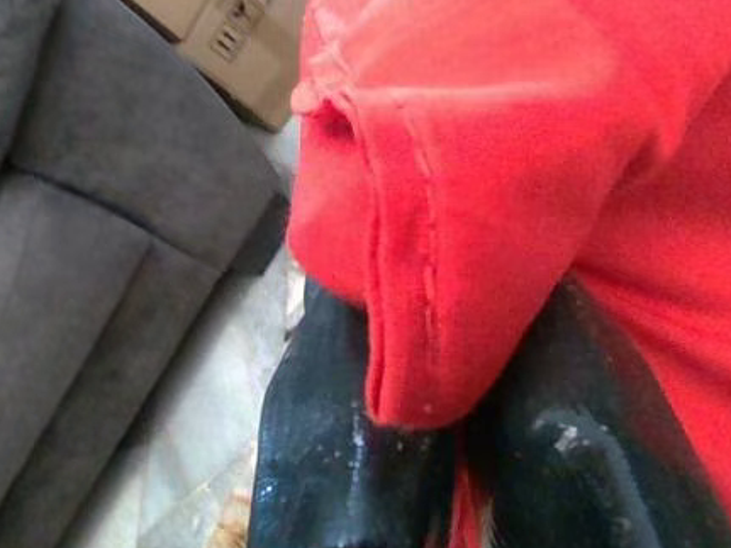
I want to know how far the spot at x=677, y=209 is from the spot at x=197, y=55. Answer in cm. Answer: 109.2 centimetres
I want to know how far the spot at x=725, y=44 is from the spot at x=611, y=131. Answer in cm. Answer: 2.8 centimetres
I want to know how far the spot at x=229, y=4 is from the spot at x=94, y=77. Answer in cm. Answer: 34.5 centimetres
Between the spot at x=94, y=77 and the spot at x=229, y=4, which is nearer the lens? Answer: the spot at x=94, y=77
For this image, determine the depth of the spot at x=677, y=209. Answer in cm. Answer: 9.2 centimetres
